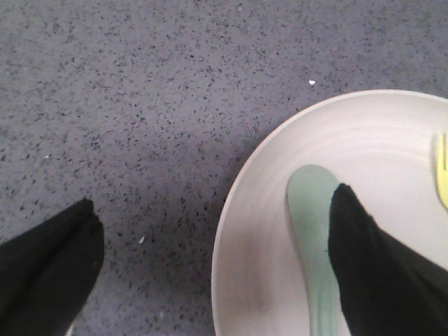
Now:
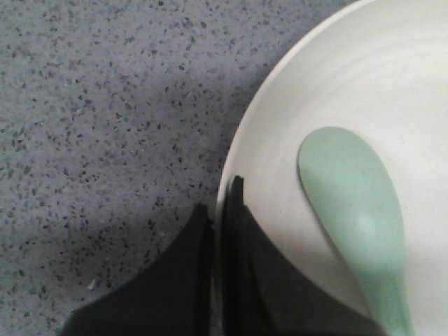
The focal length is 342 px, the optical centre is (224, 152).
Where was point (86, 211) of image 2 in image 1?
[140, 189]
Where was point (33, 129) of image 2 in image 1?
[105, 135]
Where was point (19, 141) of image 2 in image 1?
[96, 143]
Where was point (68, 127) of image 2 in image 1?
[129, 135]
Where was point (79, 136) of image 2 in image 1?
[136, 140]
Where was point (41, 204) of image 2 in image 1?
[110, 184]
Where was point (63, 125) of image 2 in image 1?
[125, 133]
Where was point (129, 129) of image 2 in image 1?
[169, 137]
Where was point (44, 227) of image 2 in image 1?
[111, 199]
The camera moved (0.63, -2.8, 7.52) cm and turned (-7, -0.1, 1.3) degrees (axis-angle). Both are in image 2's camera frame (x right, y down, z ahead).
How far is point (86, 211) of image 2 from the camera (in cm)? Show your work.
Same point in image 1: (140, 189)
Lens distortion: small
Corrected for the turn = (140, 189) rotated by (7, 0.1, -1.3) degrees = (142, 149)
Disparity in y = 149 - 211 = -62 px
Pixels from centre = 149 - 152 = -3 px
Depth = (focal length * move down - pixels from centre * move ahead) / disparity = (342 * (-2.8) - (-3) * 7.52) / (-62) = (-957.6 - (-22.56)) / (-62) = -935.04 / (-62) = 15.1 cm
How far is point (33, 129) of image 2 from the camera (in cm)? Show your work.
Same point in image 1: (105, 135)
Lens distortion: small
Corrected for the turn = (105, 135) rotated by (7, 0.1, -1.3) degrees = (103, 95)
Disparity in x = 103 - 33 = 70 px
Pixels from centre = 103 - 224 = -121 px
Depth = (focal length * move right - pixels from centre * move ahead) / disparity = (342 * 0.63 - (-121) * 7.52) / 70 = (215.46 - (-909.92)) / 70 = 1125.38 / 70 = 16.1 cm
